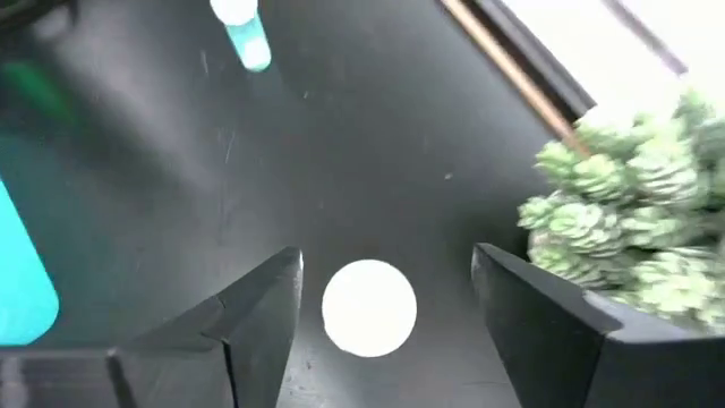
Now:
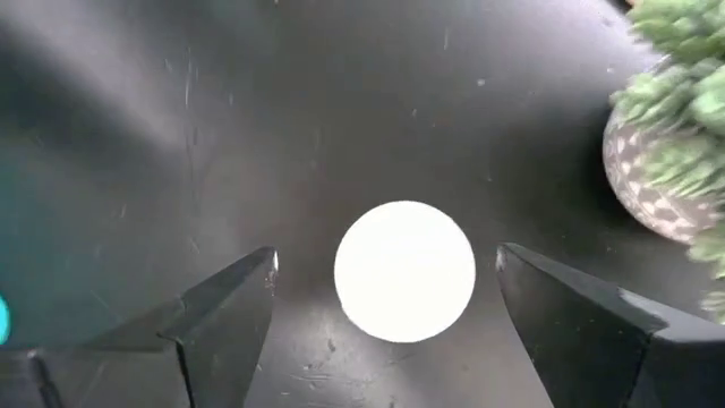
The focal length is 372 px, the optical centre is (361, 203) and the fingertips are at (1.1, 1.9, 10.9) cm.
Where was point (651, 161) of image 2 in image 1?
[541, 253]
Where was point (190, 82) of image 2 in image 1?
[230, 146]
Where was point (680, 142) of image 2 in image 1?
[551, 245]
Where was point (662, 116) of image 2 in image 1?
[543, 227]
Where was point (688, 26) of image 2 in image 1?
[565, 172]
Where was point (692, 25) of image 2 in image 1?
[568, 171]
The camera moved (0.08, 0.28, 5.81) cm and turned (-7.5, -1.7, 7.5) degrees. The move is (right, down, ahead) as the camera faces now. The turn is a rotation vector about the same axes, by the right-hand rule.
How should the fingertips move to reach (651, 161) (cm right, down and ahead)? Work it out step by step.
Match in image 1: (541, 253)
Lens distortion: small
With the camera's turn undone = (541, 253) rotated by (7.5, 1.7, -7.5) degrees = (556, 180)
Disparity in x = 556 - 651 = -95 px
Pixels from centre = 556 - 361 = 195 px
Depth = (focal length * move right - pixels from centre * move ahead) / disparity = (372 * 0.08 - 195 * 5.81) / (-95) = (29.76 - 1132.95) / (-95) = -1103.19 / (-95) = 11.6 cm
Right of the camera ~ 9.2 cm
Down from the camera ~ -1.3 cm
Offset = (right, down, depth) - fingertips = (9.2, -1.3, 11.6) - (1.1, 1.9, 10.9) = (8.1, -3.2, 0.7) cm
Between the fingers? no
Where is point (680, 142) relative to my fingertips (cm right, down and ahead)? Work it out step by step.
Match in image 1: (551, 245)
Lens distortion: small
With the camera's turn undone = (551, 245) rotated by (7.5, 1.7, -7.5) degrees = (565, 170)
Disparity in x = 565 - 680 = -115 px
Pixels from centre = 565 - 361 = 204 px
Depth = (focal length * move right - pixels from centre * move ahead) / disparity = (372 * 0.08 - 204 * 5.81) / (-115) = (29.76 - 1185.24) / (-115) = -1155.48 / (-115) = 10.0 cm
Right of the camera = (x - centre x) * depth / focal length = (680 - 361) * 10.0 / 372 = 8.6 cm
Down from the camera = (y - centre y) * depth / focal length = (142 - 203) * 10.0 / 372 = -1.6 cm
Offset = (right, down, depth) - fingertips = (8.6, -1.6, 10.0) - (1.1, 1.9, 10.9) = (7.5, -3.5, -0.9) cm
Between the fingers? no
